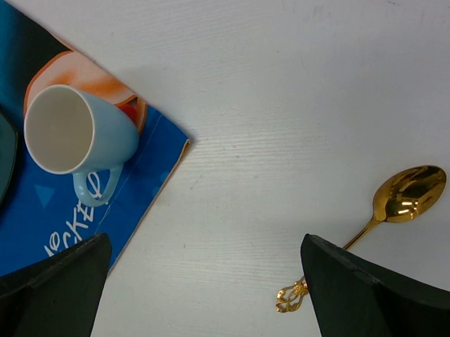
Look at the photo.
(1) Would a small pan to the right move the mug closer to the edge of the picture?
Solution: yes
(2) If the mug were nudged toward the picture's centre line, which way would it travel, left or right?
Solution: right
